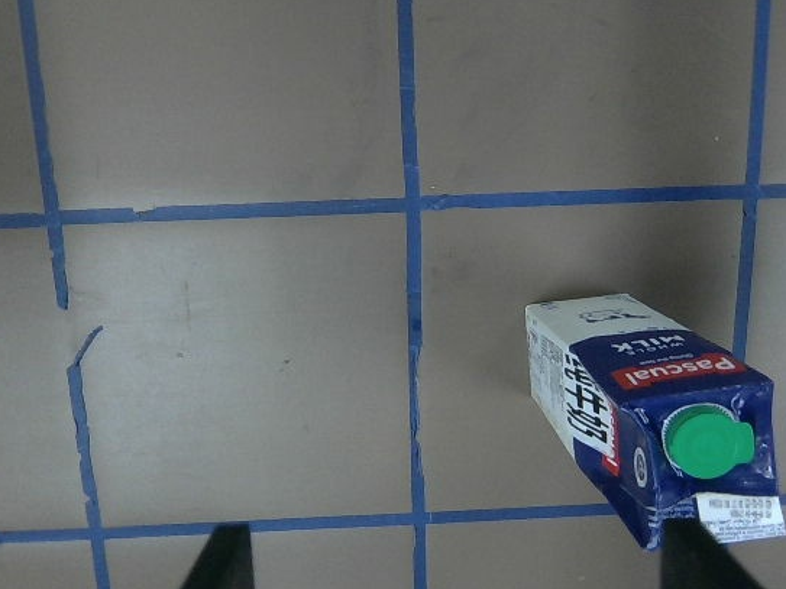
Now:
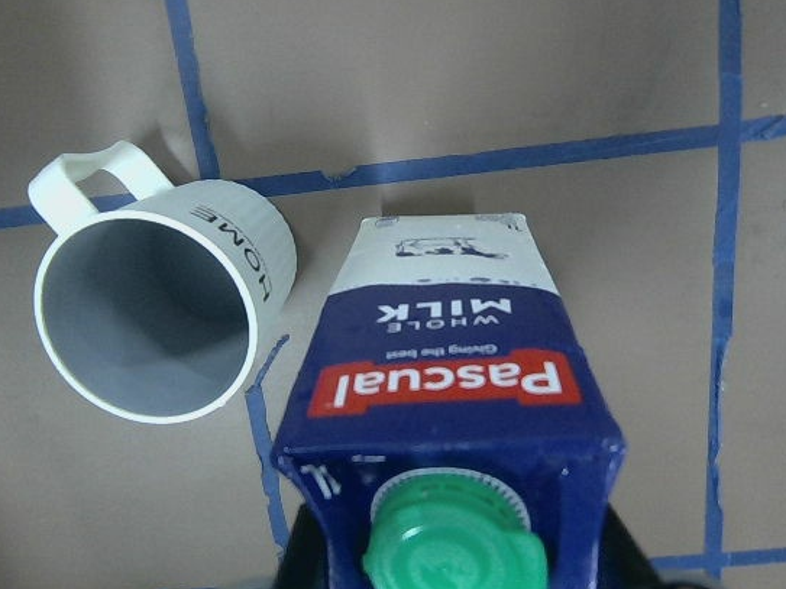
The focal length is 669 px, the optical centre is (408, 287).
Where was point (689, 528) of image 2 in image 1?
[399, 491]
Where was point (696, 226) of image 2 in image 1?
[393, 265]
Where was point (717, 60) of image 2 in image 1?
[401, 155]
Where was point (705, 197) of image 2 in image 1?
[398, 246]
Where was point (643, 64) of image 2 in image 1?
[353, 154]
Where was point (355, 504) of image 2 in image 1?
moved
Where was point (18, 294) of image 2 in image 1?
out of view
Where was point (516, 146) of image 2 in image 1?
[269, 202]
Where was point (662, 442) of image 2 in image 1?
[376, 422]
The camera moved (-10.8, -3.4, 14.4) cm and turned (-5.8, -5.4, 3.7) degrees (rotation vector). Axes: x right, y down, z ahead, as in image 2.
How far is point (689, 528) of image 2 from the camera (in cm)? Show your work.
Same point in image 1: (399, 491)
Lens distortion: small
Without the rotation = (399, 491) rotated by (5.8, 5.4, -3.7) degrees = (472, 418)
Parallax in x = 472 - 689 = -217 px
Pixels from centre = 472 - 408 = 64 px
Depth = (focal length × move right - pixels from centre × move ahead) / parallax = (669 × (-10.8) - 64 × 14.4) / (-217) = (-7225.2 - 921.6) / (-217) = -8146.8 / (-217) = 37.5 cm
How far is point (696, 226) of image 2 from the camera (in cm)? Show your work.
Same point in image 1: (393, 265)
Lens distortion: small
Without the rotation = (393, 265) rotated by (5.8, 5.4, -3.7) degrees = (453, 196)
Parallax in x = 453 - 696 = -243 px
Pixels from centre = 453 - 408 = 45 px
Depth = (focal length × move right - pixels from centre × move ahead) / parallax = (669 × (-10.8) - 45 × 14.4) / (-243) = (-7225.2 - 648) / (-243) = -7873.2 / (-243) = 32.4 cm
